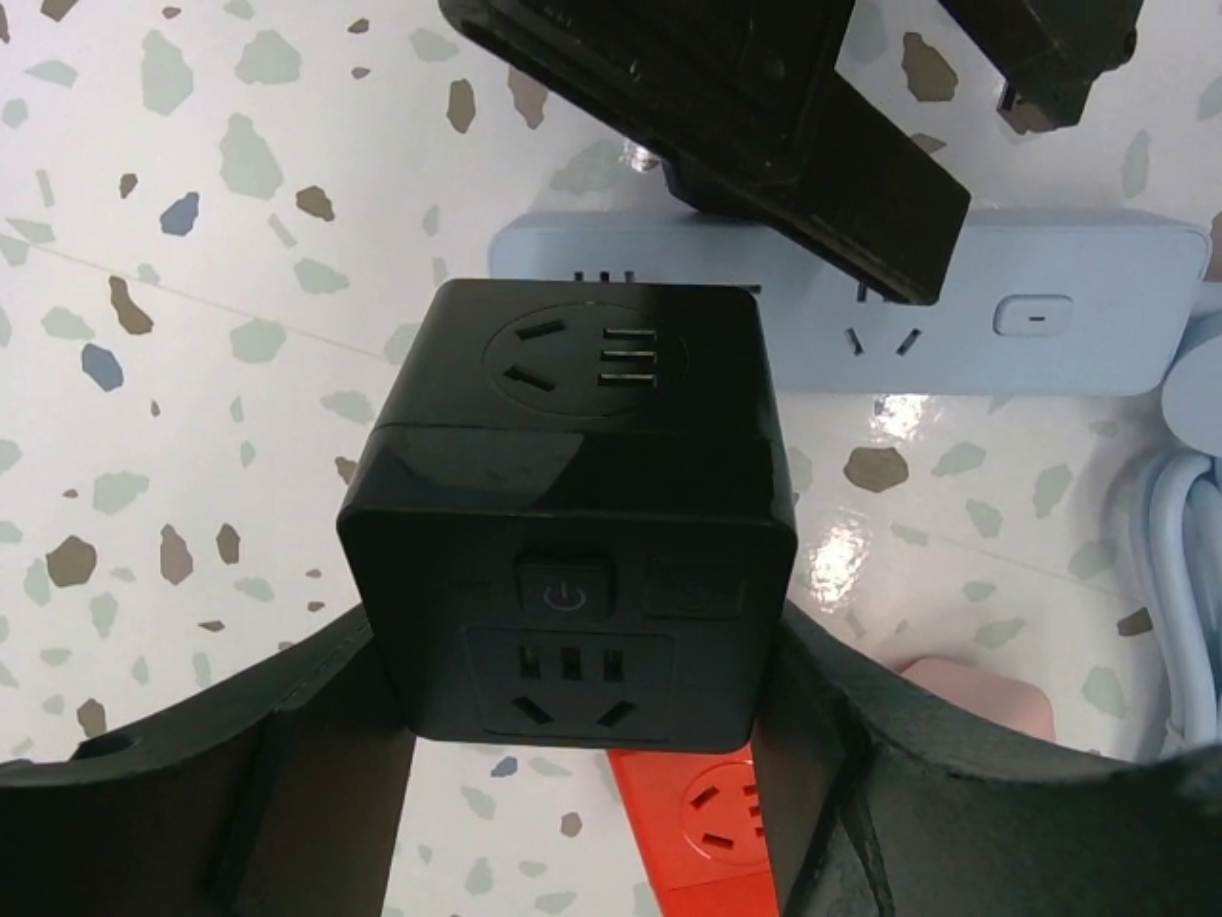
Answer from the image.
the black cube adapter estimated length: 3 inches
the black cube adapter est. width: 2 inches
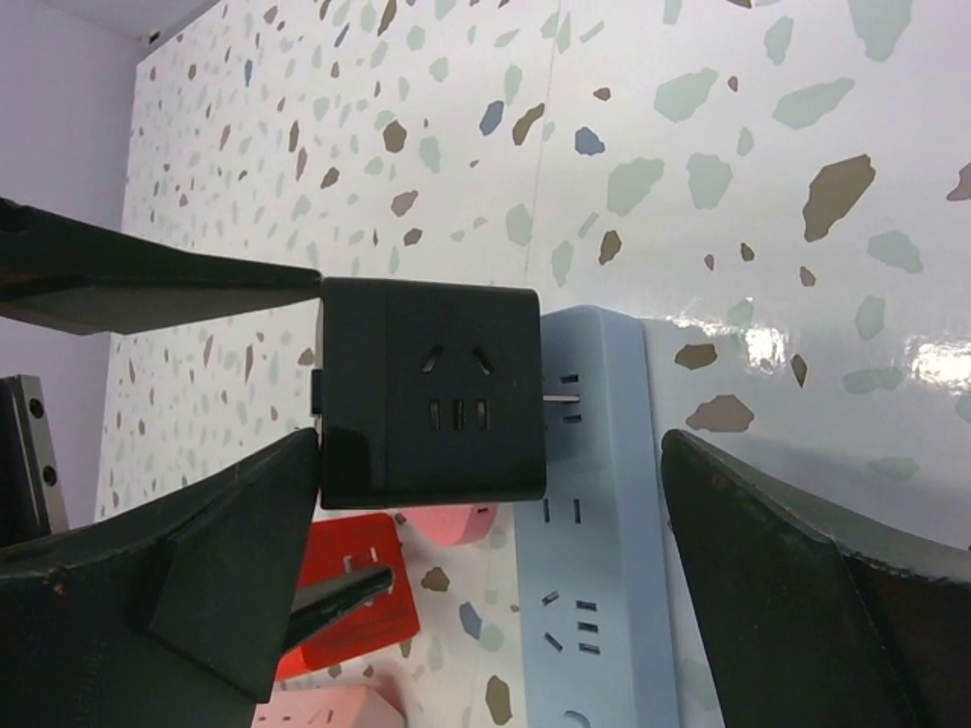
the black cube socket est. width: 2 inches
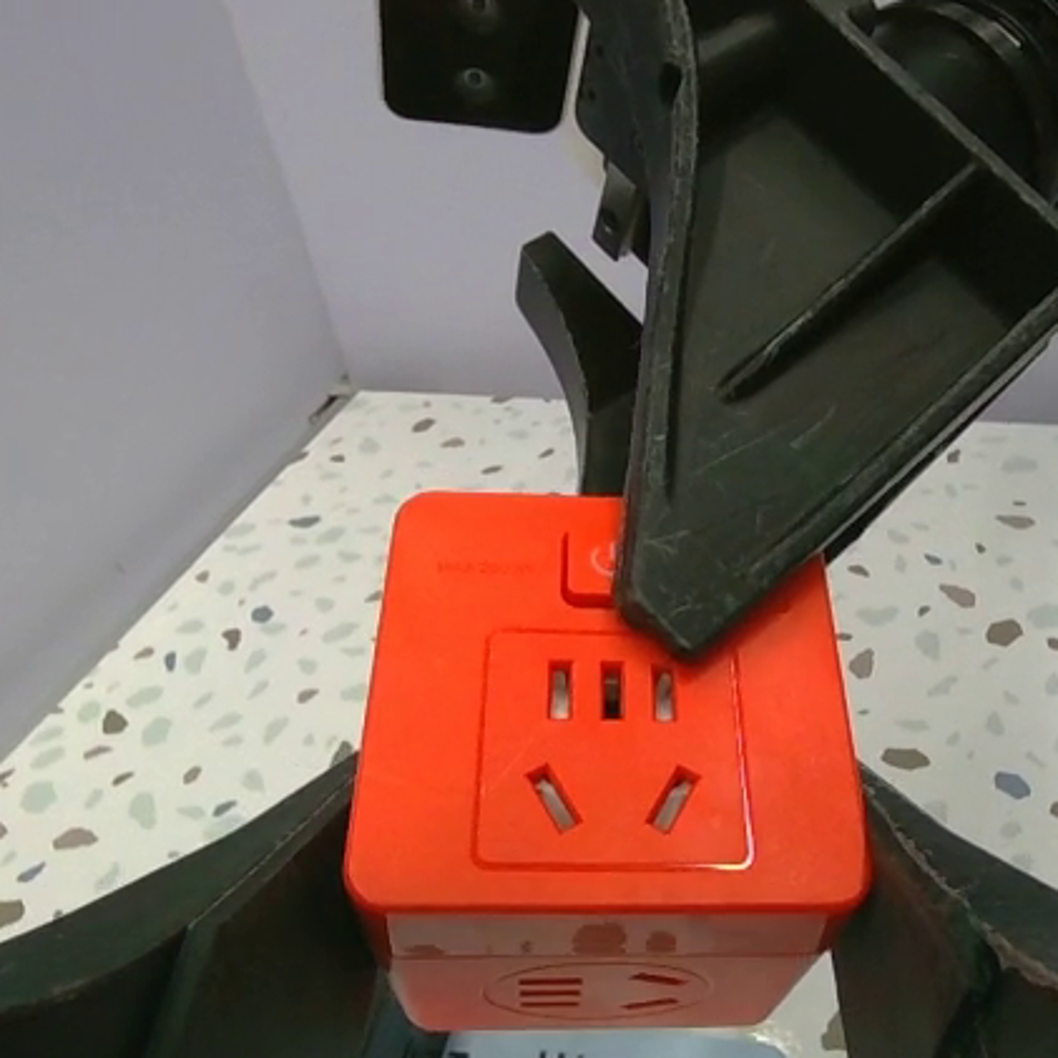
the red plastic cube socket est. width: 2 inches
